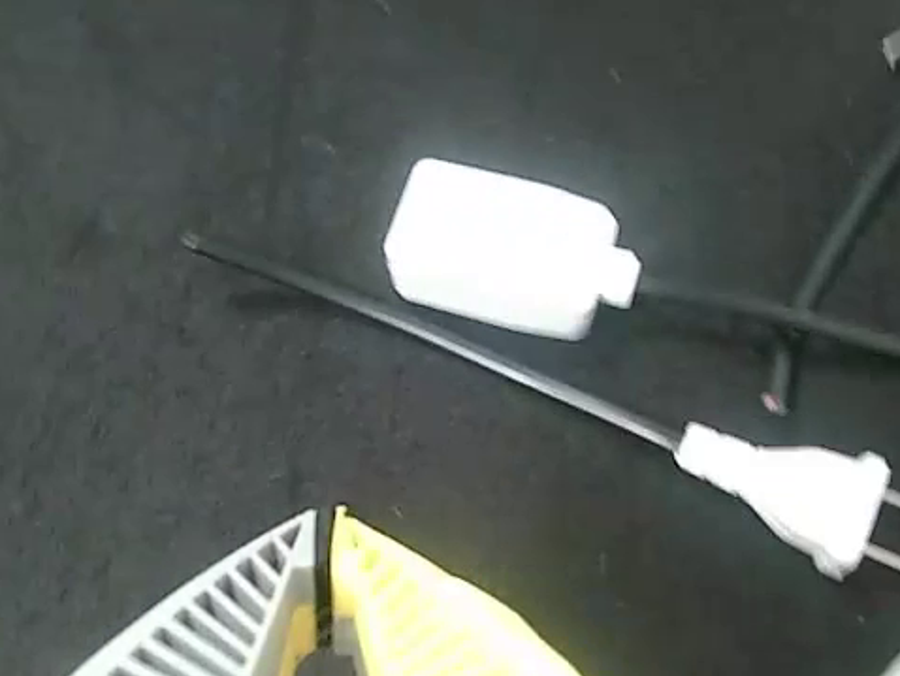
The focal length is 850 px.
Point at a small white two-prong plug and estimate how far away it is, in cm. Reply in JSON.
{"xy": [821, 498], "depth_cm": 17.6}
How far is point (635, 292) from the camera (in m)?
0.209
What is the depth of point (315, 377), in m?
0.215
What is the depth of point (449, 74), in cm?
24.4
